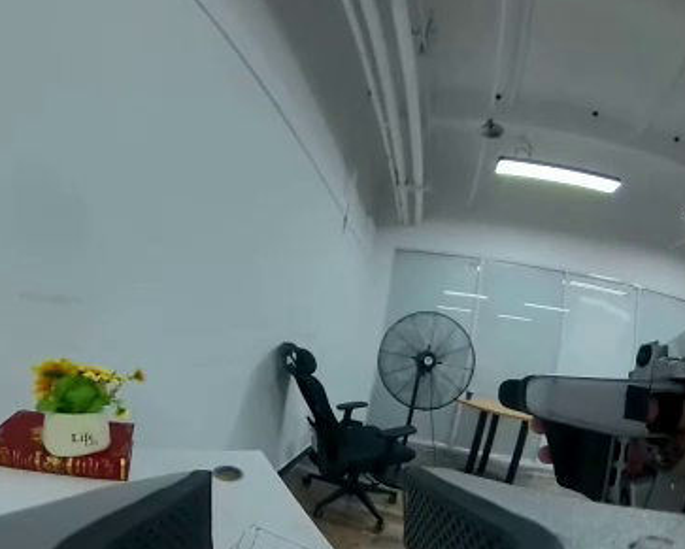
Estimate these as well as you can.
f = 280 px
* **depth order the surface at (346, 140) vs the surface at (446, 180) - farther:** the surface at (446, 180)
* **the surface at (134, 476) distance from viewpoint:** 0.38 m
* **farther target (the surface at (406, 231), the surface at (333, 474)):** the surface at (406, 231)
* **range to the surface at (70, 434):** 0.31 m
